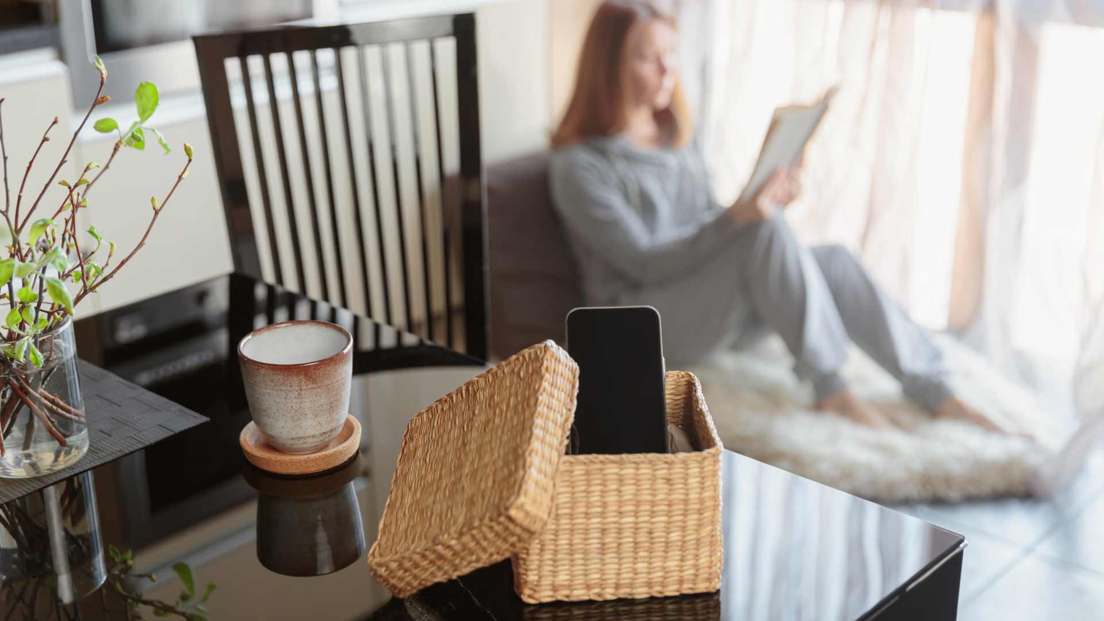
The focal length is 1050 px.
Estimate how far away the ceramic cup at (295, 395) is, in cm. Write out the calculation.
Edges: (295, 320), (295, 454)
Actual size parallel to the image plane ≈ 10.5 cm
Apparent size = 454 - 320 = 134 px
Distance = focal length · actual size / apparent size = 1050 · 10.5 / 134 = 82.3 cm
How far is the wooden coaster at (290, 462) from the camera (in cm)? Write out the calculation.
Edges: (241, 448), (361, 440)
Actual size parallel to the image plane ≈ 9.6 cm
Apparent size = √((361 - 241)² + (448 - 440)²) = 120 px
Distance = focal length · actual size / apparent size = 1050 · 9.6 / 120 = 84.0 cm
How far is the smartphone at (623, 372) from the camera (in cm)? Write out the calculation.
Edges: (614, 307), (619, 454)
Actual size parallel to the image plane ≈ 9.7 cm
Apparent size = √((619 - 614)² + (454 - 307)²) = 147 px
Distance = focal length · actual size / apparent size = 1050 · 9.7 / 147 = 69.3 cm
